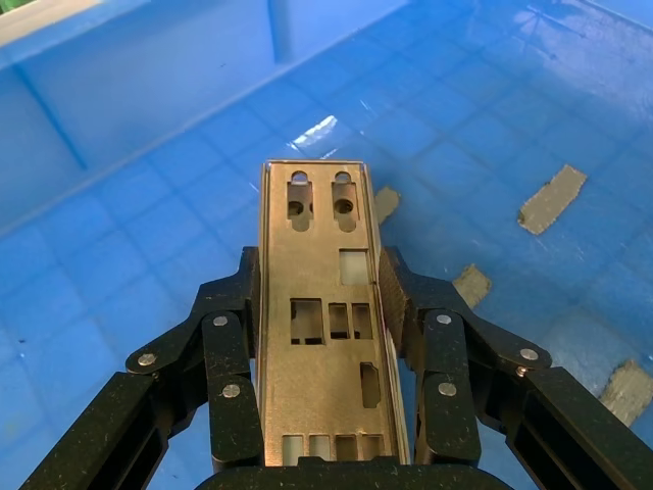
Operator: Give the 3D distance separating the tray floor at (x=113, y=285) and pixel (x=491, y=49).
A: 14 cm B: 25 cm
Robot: B
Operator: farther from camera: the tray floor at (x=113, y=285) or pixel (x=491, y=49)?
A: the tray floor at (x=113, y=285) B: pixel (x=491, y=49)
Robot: B
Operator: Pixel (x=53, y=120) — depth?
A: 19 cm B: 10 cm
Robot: A
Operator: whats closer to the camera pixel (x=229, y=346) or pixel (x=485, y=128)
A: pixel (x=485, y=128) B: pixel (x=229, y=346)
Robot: B
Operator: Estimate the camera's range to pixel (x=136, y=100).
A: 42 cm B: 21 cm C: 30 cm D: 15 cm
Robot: B
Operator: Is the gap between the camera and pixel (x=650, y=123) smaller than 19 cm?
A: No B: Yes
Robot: A
